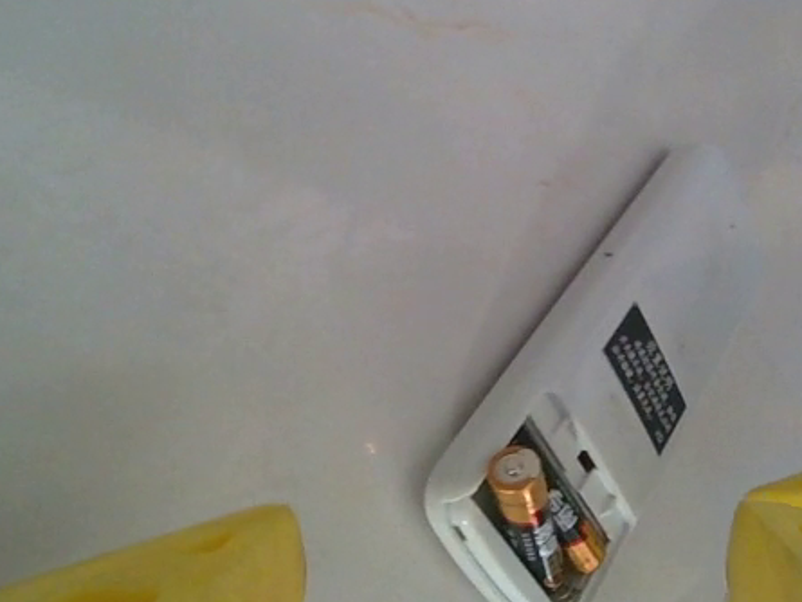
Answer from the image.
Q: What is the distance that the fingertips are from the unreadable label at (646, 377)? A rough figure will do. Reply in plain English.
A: The unreadable label at (646, 377) is located 0.08 meters from the end effector's fingertips.
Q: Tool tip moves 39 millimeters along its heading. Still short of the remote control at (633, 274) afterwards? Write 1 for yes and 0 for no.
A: 1
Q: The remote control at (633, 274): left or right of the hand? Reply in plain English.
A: The remote control at (633, 274) is positioned to the gripper's right.
